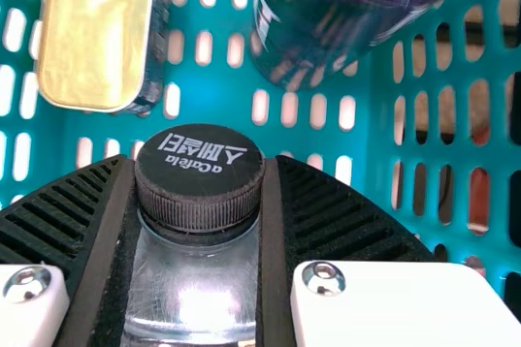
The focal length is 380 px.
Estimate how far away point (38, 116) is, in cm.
21.7
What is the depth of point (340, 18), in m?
0.10
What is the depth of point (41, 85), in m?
0.19
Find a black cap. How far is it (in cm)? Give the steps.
Position in the image: (200, 172)
Endpoints: (136, 179), (261, 179)
Apparent span = 261 − 136 = 125 px
Actual span ≈ 3.5 cm
Depth = focal length × actual span / apparent span = 380 × 3.5 / 125 = 10.6 cm
